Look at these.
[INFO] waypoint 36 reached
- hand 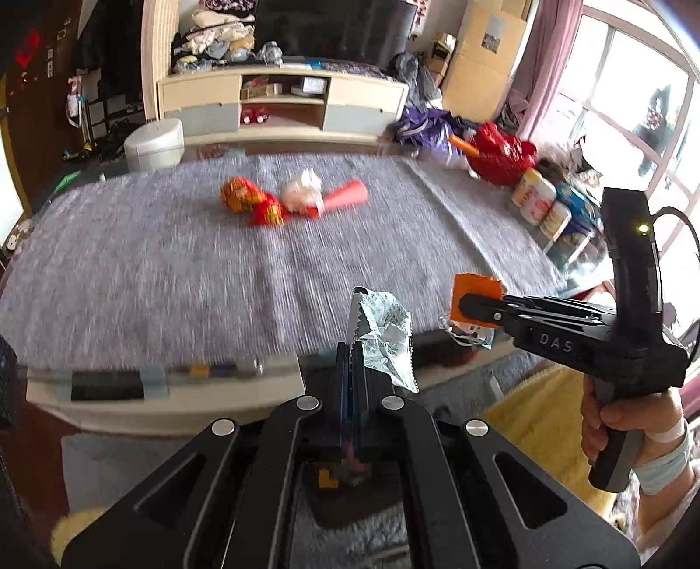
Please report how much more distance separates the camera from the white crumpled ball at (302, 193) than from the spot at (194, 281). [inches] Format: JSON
{"result_in": 3}

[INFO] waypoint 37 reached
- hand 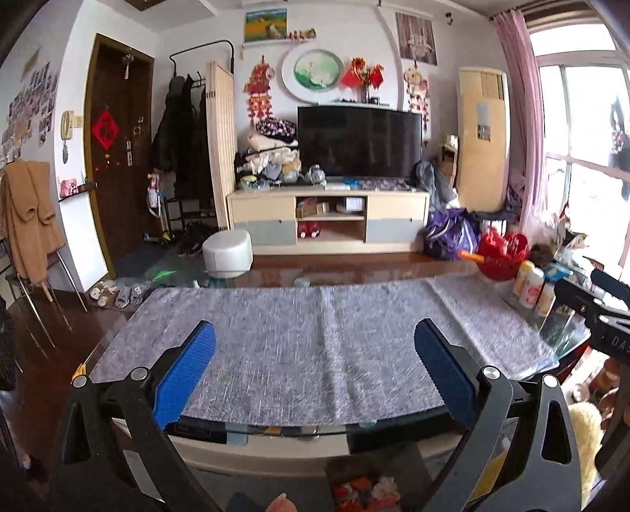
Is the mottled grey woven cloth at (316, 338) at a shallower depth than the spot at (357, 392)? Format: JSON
{"result": false}

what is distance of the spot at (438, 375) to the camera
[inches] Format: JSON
{"result_in": 3}

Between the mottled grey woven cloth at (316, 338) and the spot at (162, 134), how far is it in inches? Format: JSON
{"result_in": 84}

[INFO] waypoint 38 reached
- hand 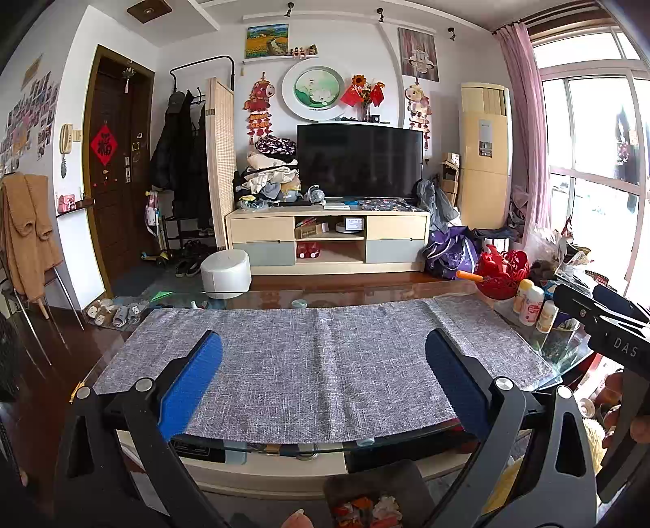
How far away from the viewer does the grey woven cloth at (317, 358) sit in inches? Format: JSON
{"result_in": 19}

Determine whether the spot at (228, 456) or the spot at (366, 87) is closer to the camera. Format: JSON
{"result": "spot at (228, 456)"}

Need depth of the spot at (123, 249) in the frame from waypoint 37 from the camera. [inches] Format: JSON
{"result_in": 71}

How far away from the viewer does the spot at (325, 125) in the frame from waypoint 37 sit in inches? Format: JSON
{"result_in": 72}

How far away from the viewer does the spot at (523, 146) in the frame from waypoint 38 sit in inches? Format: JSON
{"result_in": 60}

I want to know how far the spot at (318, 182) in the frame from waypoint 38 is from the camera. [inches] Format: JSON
{"result_in": 79}

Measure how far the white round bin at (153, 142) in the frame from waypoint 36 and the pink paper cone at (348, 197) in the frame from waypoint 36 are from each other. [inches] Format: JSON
{"result_in": 43}

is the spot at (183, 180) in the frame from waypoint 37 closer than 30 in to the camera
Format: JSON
{"result": false}

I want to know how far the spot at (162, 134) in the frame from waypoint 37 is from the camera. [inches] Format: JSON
{"result_in": 64}

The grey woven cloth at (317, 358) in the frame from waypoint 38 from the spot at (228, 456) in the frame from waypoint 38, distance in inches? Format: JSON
{"result_in": 12}

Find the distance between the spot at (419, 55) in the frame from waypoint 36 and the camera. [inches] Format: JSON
{"result_in": 57}

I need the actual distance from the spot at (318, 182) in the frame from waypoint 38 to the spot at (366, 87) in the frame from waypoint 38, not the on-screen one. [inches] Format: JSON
{"result_in": 39}

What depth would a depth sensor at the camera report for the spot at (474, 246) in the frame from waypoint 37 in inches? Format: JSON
{"result_in": 63}

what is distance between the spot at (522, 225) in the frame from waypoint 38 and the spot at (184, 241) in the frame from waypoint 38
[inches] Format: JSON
{"result_in": 119}

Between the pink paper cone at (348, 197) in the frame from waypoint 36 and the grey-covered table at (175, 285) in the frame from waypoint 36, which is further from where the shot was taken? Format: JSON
{"result": "pink paper cone"}

